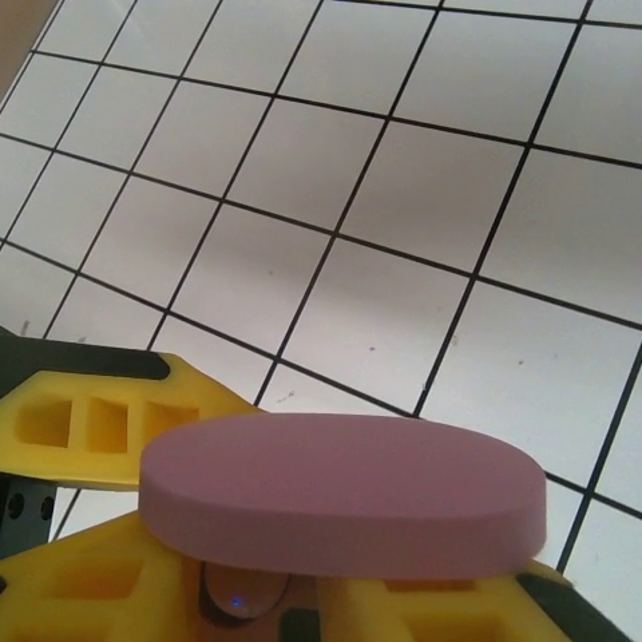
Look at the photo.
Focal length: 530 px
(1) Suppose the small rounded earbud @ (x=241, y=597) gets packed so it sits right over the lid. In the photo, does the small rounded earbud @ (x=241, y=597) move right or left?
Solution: right
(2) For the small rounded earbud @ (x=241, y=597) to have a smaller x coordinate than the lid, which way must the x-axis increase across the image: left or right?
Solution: right
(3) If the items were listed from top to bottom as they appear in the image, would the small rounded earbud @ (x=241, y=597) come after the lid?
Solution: yes
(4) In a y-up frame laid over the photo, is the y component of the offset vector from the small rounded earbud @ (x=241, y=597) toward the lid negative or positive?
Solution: positive
